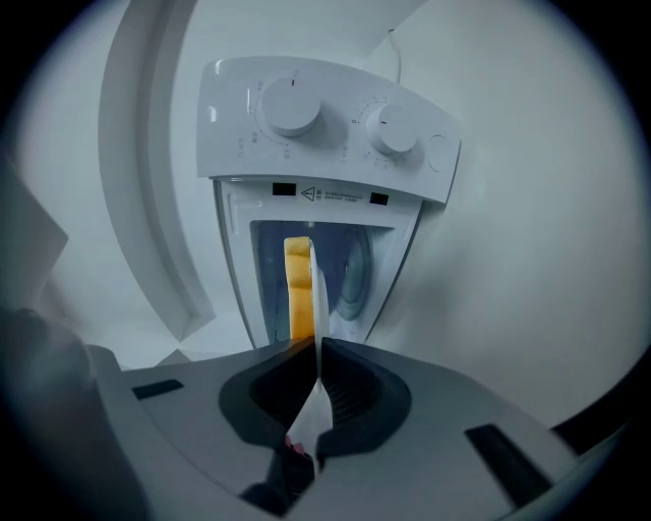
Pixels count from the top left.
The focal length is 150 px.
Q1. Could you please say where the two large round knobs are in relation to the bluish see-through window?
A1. The two knobs are on the panel above the window.

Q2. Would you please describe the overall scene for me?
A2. A wide-angle view with dark corners looks past a grey and black gripper towards a white appliance with a control panel and a bluish see-through lid. The gripper's jaws are around a thin white item, with a yellow-orange piece standing up beside it. Plain white walls surround the appliance.

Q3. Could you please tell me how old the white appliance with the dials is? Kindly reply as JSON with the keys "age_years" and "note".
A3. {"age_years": null, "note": "The appliance's age can't be told from the photo."}

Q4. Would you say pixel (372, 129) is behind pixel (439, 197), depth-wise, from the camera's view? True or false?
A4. False

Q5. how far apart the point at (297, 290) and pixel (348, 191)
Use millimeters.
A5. About 109mm

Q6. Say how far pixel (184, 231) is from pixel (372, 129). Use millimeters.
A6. About 610mm

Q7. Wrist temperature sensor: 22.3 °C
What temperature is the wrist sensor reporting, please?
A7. 22.3 °C

